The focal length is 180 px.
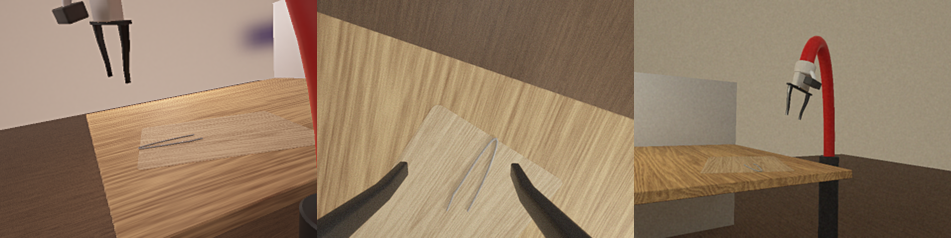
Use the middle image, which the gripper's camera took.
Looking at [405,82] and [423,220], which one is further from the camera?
[423,220]

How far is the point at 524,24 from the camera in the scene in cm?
87.5

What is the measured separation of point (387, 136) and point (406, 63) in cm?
11.5

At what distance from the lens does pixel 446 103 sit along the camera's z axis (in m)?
0.290

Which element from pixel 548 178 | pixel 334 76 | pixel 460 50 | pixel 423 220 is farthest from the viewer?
pixel 460 50

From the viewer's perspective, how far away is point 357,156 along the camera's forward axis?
28.7cm

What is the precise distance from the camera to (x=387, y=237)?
13.50 inches

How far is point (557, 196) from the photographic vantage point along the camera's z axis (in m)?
0.400

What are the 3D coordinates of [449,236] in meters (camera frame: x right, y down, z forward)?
(-0.051, 0.237, 0.372)

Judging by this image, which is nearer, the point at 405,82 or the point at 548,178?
the point at 405,82

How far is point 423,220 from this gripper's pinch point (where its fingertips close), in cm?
29.4

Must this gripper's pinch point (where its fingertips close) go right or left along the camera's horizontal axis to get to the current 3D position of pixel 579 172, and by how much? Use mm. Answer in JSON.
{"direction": "right", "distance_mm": 231}

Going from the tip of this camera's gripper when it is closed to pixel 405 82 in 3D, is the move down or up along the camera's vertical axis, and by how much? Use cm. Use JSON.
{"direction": "up", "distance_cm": 8.4}

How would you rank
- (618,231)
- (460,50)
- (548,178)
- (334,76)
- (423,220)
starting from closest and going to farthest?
(334,76) → (423,220) → (548,178) → (618,231) → (460,50)

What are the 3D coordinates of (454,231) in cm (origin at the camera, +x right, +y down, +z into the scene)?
(-4.2, 22.6, 37.1)

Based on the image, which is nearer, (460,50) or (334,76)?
(334,76)

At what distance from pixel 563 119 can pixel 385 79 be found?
30.8 cm

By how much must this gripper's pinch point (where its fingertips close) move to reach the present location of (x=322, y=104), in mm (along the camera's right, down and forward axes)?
(-201, -51, 140)

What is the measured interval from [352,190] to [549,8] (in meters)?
1.025

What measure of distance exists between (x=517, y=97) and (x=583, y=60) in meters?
0.896

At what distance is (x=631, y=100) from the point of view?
1140mm

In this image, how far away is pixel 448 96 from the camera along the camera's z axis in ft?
0.941

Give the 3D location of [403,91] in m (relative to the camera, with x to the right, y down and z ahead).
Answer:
(-0.106, -0.040, 0.271)

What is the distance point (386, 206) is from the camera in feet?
1.059

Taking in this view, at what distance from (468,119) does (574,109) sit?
19.7 centimetres

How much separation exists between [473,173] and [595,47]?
1.032 meters

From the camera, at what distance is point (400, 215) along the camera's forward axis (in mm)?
334
